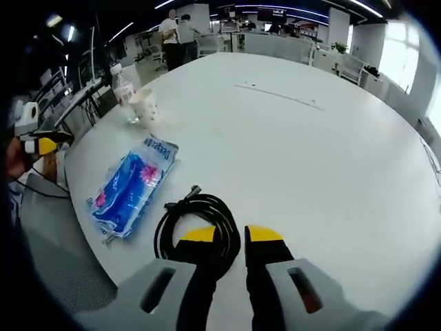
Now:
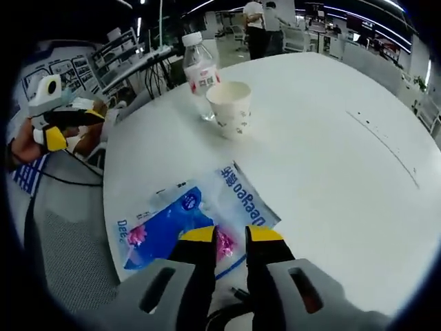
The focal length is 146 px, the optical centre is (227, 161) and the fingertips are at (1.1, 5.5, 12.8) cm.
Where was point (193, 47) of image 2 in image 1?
[117, 75]
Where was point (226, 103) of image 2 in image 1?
[138, 101]
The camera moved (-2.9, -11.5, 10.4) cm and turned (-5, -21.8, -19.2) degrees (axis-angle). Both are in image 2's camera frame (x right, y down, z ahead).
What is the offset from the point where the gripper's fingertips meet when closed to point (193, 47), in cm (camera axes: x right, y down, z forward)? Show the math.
Match in image 1: (117, 75)
Lens distortion: too large to triangulate
Depth by eye ≈ 17.6 cm
Right of the camera ≈ -5.3 cm
Down from the camera ≈ -18.1 cm
Offset = (right, down, depth) − fingertips = (-5.3, -18.1, 17.6) − (1.1, 5.5, 12.8) = (-6.4, -23.6, 4.8) cm
Between the fingers? no
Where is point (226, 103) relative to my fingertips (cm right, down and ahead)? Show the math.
Match in image 1: (138, 101)
Lens distortion: too large to triangulate
Depth by eye ≈ 17.5 cm
Right of the camera ≈ -0.1 cm
Down from the camera ≈ -7.4 cm
Offset = (right, down, depth) − fingertips = (-0.1, -7.4, 17.5) − (1.1, 5.5, 12.8) = (-1.2, -12.9, 4.7) cm
Between the fingers? no
